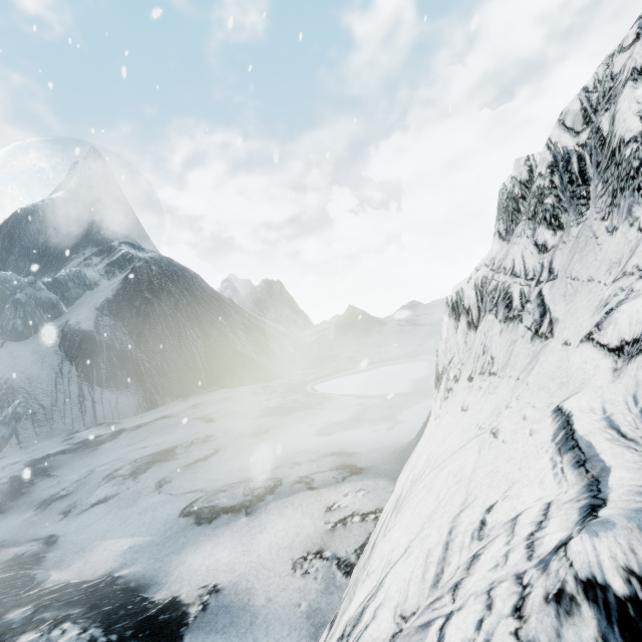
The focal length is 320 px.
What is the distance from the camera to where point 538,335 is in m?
2.26

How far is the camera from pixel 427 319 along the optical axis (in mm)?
29281

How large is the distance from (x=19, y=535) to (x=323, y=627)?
587 centimetres

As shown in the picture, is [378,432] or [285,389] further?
[285,389]

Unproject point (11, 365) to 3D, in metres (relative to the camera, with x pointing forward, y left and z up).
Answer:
(15.80, 15.23, -2.20)

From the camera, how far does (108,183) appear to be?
143 ft

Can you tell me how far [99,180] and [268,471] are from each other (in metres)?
51.1

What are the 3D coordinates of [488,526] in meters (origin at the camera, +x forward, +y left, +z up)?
(1.39, -0.72, -0.89)

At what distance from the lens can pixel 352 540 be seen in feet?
10.2

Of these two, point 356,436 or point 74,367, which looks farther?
point 74,367

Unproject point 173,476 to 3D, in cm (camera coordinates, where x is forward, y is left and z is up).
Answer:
(643, 297, -313)

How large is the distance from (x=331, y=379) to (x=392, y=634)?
1435 centimetres

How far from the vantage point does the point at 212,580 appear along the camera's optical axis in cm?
319

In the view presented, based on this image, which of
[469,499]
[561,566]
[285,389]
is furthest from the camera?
[285,389]

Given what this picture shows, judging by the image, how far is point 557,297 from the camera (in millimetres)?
2291

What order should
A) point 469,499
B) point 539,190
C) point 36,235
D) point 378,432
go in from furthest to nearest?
point 36,235 > point 378,432 > point 539,190 > point 469,499

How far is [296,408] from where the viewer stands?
32.2 feet

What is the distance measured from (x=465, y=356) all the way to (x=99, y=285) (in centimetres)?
2813

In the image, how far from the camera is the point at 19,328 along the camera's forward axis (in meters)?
18.1

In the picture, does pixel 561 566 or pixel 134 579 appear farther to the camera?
pixel 134 579

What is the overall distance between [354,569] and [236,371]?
17.5m

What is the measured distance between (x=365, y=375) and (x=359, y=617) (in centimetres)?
1367

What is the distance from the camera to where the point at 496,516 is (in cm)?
141
